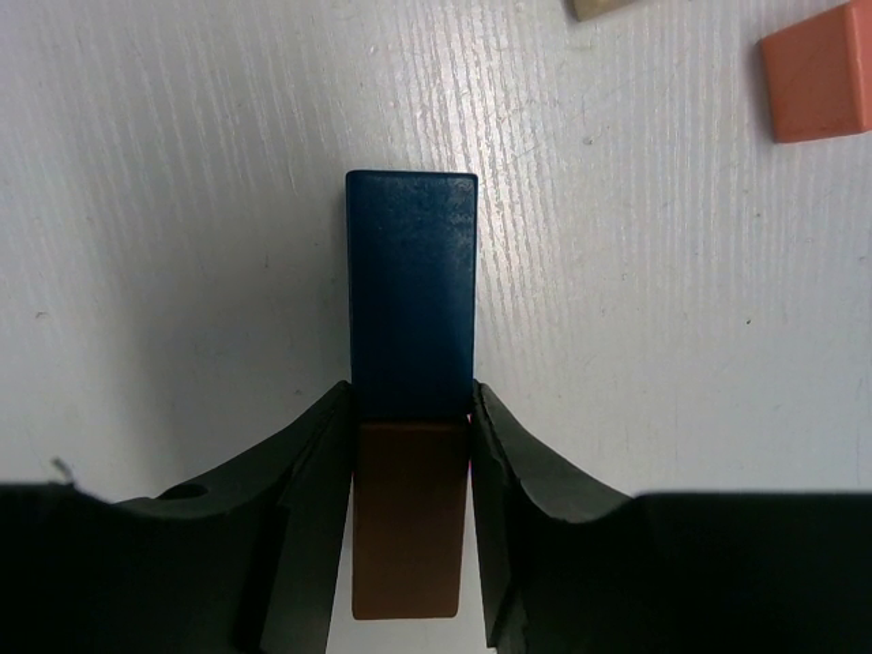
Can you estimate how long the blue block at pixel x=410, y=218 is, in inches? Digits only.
2.3
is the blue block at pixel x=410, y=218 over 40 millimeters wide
Nope
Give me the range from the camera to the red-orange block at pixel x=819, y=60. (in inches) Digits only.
5.2
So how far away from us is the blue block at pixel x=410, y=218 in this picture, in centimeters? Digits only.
12.1
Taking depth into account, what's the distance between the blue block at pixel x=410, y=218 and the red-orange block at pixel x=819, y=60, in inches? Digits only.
4.3
